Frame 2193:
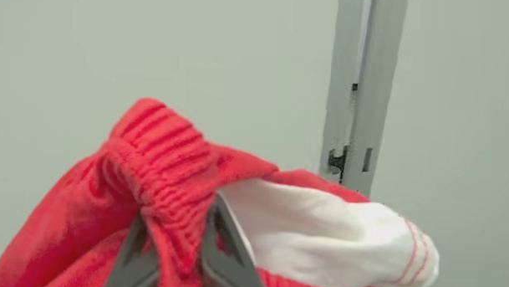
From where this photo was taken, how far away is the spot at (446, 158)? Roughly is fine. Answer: 59 cm
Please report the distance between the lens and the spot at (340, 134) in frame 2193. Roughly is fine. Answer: 55 cm
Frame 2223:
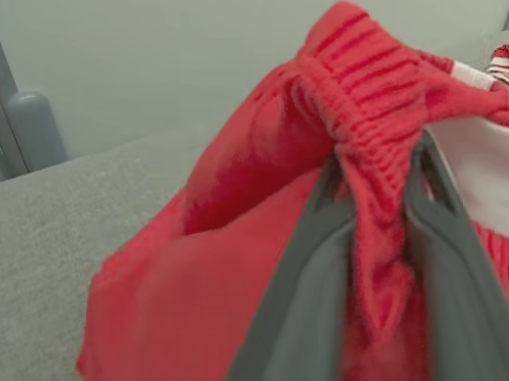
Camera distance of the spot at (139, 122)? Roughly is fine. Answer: 68 cm
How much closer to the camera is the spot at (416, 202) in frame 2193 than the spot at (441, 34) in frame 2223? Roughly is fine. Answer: 26 cm
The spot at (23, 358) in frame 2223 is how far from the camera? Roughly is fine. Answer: 23 cm
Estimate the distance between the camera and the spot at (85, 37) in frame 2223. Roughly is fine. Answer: 57 cm
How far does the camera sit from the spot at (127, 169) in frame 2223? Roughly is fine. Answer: 32 cm
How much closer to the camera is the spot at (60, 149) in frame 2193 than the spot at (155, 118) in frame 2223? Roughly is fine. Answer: 21 cm
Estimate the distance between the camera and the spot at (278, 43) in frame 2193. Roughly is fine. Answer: 50 cm
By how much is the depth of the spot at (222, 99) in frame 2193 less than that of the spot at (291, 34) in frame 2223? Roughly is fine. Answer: 19 cm
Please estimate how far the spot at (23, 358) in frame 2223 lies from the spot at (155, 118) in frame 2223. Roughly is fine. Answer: 49 cm
